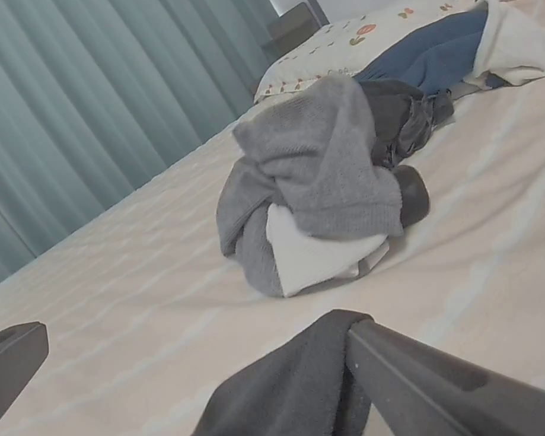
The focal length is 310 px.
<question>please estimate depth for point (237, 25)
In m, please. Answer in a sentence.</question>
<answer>Point (237, 25) lies at roughly 1.367 m from the camera.</answer>
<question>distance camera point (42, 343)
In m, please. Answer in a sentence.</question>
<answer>Point (42, 343) sits 0.076 m from the camera.</answer>
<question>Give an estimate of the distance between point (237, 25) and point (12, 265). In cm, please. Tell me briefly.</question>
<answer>Straight-line distance, point (237, 25) to point (12, 265): 167.4 cm.</answer>
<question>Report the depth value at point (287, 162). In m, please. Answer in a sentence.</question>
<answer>From the lens, point (287, 162) is about 0.291 m away.</answer>
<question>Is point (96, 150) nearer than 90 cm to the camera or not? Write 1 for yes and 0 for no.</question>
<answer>0</answer>
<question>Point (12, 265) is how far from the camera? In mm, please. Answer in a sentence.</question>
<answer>The z-distance from the camera to point (12, 265) is 1147 mm.</answer>
